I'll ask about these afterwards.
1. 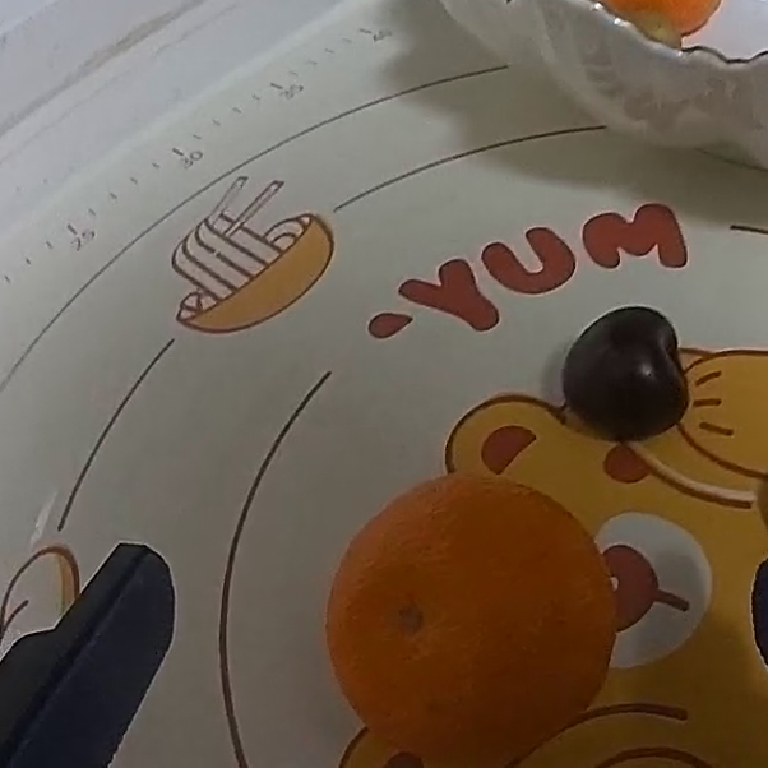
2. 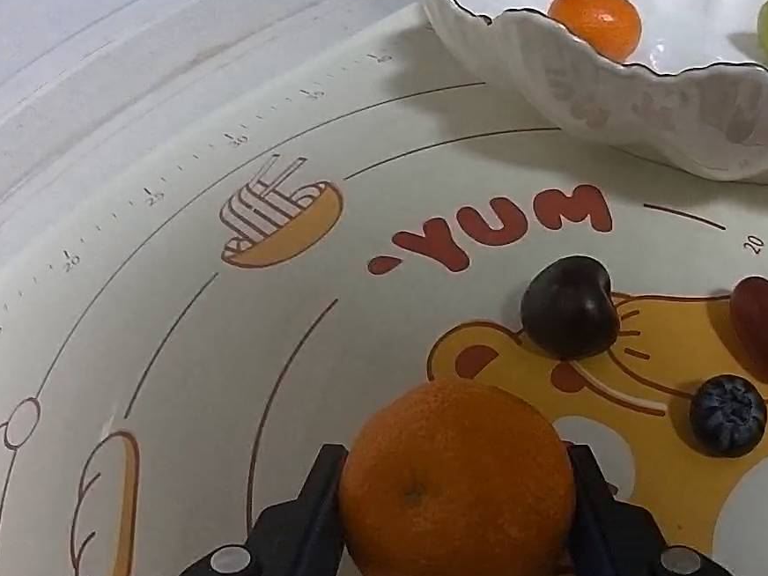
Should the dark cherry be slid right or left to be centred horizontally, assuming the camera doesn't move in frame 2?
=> left
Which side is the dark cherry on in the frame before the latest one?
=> right
